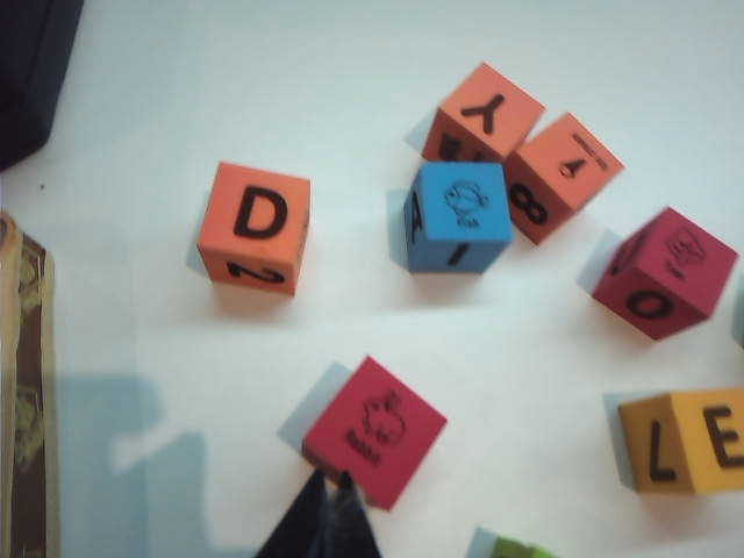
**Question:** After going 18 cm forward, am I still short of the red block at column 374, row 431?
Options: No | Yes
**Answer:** No

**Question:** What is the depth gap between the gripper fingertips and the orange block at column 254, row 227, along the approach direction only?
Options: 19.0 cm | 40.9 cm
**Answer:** 19.0 cm

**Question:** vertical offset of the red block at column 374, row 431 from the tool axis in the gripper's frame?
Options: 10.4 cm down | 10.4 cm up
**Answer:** 10.4 cm down

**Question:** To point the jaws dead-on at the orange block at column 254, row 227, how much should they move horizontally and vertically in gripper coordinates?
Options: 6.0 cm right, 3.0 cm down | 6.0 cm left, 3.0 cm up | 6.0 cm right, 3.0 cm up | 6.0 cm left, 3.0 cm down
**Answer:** 6.0 cm left, 3.0 cm down

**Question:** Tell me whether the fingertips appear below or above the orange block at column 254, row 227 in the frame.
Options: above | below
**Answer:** below

